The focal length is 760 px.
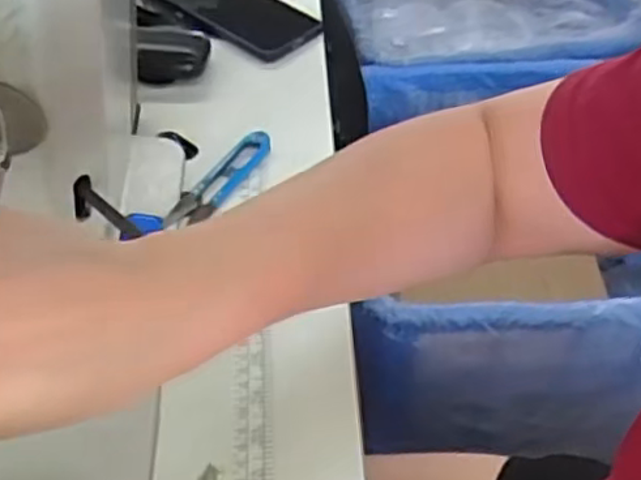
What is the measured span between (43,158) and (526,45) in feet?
2.840

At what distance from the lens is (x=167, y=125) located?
626mm

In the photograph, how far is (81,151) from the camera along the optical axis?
0.425m

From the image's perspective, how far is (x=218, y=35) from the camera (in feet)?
2.330

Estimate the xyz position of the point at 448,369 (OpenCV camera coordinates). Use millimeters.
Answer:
(123, 125, 732)

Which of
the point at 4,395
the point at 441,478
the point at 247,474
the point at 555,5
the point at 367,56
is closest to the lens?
the point at 4,395

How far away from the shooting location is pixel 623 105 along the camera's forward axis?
0.335m

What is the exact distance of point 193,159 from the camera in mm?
595

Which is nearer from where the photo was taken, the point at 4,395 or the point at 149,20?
the point at 4,395

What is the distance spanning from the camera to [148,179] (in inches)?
22.49

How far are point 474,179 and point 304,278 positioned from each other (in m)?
0.108

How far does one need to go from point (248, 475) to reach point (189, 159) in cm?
26.6

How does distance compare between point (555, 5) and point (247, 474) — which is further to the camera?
point (555, 5)

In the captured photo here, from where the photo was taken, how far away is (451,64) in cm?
104.8

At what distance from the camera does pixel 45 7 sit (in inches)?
13.54

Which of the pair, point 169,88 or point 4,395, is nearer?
point 4,395

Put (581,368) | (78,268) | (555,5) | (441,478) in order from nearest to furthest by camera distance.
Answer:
(78,268), (441,478), (581,368), (555,5)

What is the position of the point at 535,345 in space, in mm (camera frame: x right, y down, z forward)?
(205, 100, 721)

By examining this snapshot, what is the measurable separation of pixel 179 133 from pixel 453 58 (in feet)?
1.814

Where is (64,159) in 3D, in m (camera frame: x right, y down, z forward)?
(-0.142, -0.045, 0.424)

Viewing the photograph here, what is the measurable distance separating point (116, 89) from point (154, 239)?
0.395 metres

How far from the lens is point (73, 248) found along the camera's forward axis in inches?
9.65

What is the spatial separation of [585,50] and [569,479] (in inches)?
26.70
